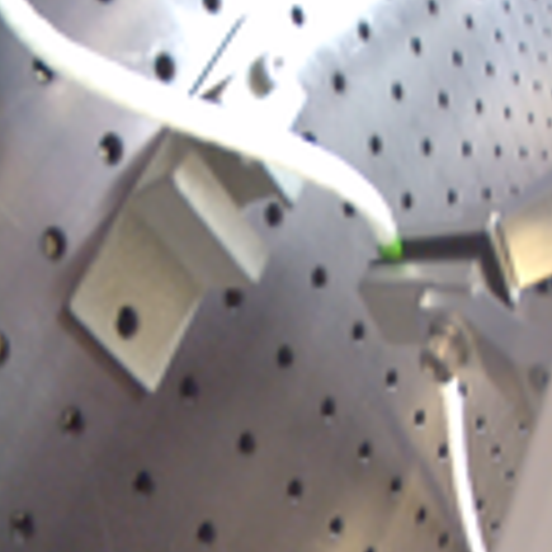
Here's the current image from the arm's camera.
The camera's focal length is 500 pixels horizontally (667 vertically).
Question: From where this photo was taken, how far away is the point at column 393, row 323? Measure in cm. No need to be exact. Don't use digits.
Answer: thirteen centimetres

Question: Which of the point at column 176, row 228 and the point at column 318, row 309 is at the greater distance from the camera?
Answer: the point at column 318, row 309

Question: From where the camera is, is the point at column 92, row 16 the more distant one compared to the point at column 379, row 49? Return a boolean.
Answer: false

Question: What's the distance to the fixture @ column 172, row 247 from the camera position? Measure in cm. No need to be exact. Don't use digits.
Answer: thirteen centimetres

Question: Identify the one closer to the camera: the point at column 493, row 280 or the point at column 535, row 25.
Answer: the point at column 493, row 280

